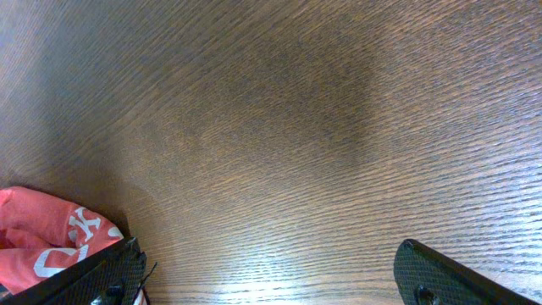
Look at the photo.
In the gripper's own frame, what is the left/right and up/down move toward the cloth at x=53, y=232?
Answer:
Left: 216 mm, down: 116 mm
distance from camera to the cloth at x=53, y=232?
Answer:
273 mm
